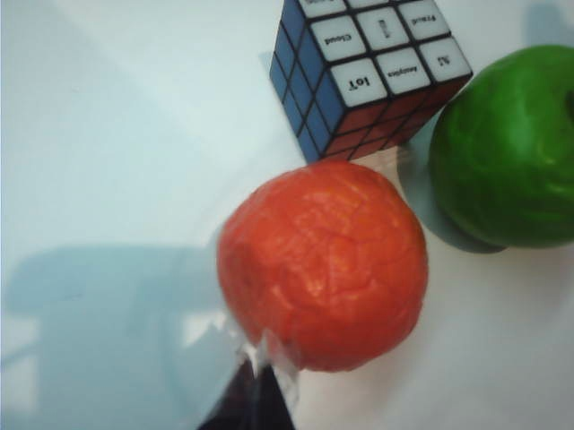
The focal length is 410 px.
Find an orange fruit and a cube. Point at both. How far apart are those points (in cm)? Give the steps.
Orange fruit: at (323, 263), depth ≈ 11.2 cm
Cube: at (367, 68), depth ≈ 14.8 cm
Difference across the image ≈ 6.9 cm
Depth difference = 14.8 - 11.2 = 3.6 cm
Distance = √(difference across the image² + depth difference²) = √(6.9² + 3.6²) = 7.8 cm
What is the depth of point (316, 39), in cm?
14.8
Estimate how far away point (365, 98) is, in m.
0.14
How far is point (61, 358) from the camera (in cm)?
15.4
